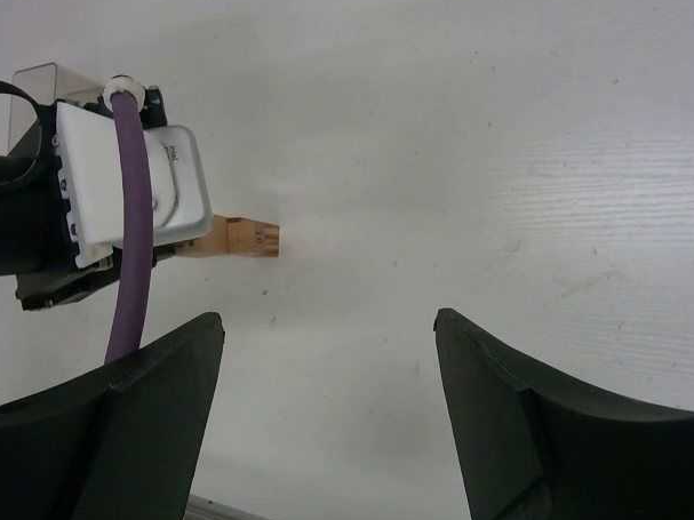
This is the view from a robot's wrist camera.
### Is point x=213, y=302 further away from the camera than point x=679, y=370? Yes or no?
Yes

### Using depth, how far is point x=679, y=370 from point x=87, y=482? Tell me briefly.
Best guess: 0.341 meters.

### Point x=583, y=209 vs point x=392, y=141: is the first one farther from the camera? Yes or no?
No

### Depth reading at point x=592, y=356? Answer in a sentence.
Its depth is about 0.311 meters.

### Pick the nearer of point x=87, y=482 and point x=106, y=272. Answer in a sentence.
Point x=87, y=482 is the nearer one.

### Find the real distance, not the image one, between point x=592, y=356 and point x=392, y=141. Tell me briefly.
~0.222 meters

